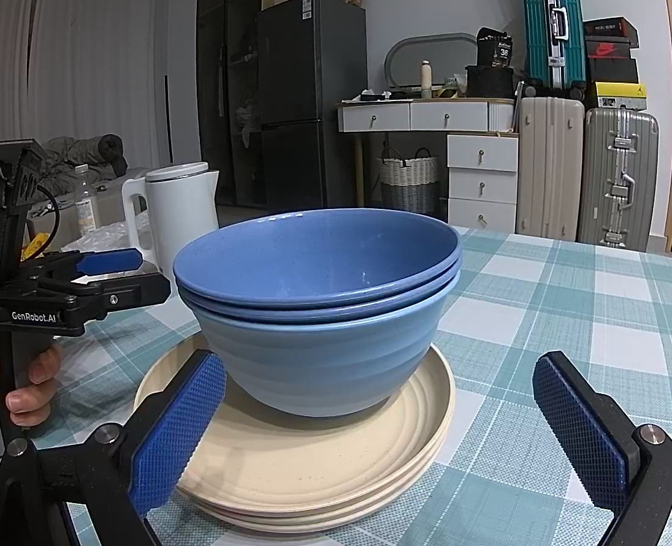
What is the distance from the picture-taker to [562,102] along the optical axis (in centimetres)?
137.5

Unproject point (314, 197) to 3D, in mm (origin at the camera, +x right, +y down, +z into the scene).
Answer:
(-141, -487, 2415)

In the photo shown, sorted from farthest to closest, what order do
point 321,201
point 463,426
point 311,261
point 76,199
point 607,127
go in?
point 321,201
point 607,127
point 76,199
point 311,261
point 463,426

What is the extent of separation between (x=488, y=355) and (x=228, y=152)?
3005 mm

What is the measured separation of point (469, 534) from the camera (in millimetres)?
159

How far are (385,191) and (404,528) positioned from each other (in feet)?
6.960

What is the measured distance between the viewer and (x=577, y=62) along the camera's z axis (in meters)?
1.313

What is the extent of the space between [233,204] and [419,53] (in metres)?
1.923

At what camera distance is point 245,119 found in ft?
8.813

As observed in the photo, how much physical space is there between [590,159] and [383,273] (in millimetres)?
1662

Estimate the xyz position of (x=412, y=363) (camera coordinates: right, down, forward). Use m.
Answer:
(0.043, 0.052, 0.208)

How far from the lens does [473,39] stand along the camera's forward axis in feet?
6.297

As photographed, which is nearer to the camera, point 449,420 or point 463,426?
point 449,420

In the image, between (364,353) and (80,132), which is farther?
(80,132)

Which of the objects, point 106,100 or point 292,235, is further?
point 106,100

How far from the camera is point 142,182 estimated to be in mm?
707

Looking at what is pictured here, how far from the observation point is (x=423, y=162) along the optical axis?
2015 mm

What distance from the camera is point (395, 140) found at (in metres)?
2.268

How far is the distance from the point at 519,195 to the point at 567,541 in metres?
1.812

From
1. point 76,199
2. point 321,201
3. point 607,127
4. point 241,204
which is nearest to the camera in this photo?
point 76,199

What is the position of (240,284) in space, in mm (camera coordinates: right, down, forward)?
(-71, 9, 272)

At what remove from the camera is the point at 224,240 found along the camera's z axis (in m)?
0.277

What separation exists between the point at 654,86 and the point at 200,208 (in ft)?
7.914
